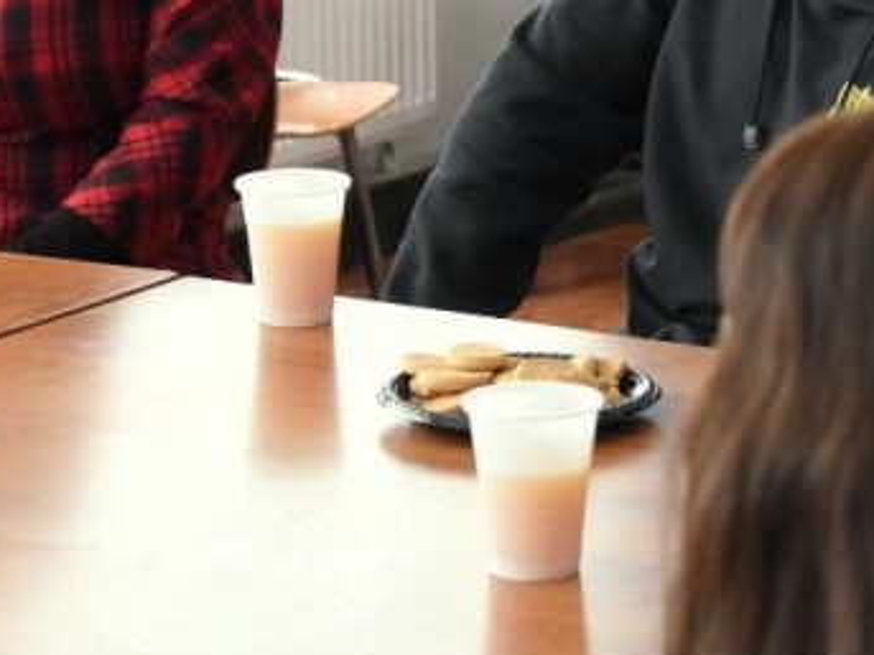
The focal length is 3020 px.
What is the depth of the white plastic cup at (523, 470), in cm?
162.0
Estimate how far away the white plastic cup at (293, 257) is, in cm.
212.3
